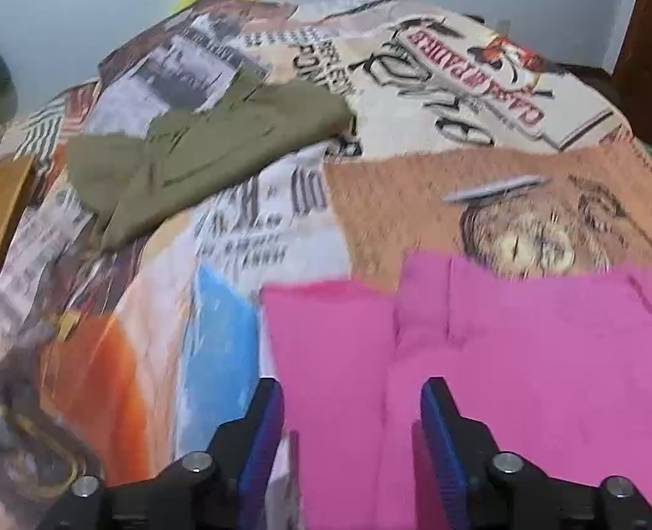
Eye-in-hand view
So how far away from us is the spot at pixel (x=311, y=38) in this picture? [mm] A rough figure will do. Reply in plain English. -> About 555 mm.
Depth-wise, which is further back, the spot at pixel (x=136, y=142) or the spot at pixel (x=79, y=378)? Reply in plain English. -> My answer is the spot at pixel (x=136, y=142).
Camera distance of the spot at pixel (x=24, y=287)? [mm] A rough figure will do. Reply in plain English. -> 285 mm from the camera.
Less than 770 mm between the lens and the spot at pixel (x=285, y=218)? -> Yes
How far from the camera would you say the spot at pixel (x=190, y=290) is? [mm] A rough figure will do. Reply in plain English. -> Around 253 mm.
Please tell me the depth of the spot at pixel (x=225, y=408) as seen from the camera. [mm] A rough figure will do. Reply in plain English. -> The camera is 185 mm from the spot at pixel (x=225, y=408).
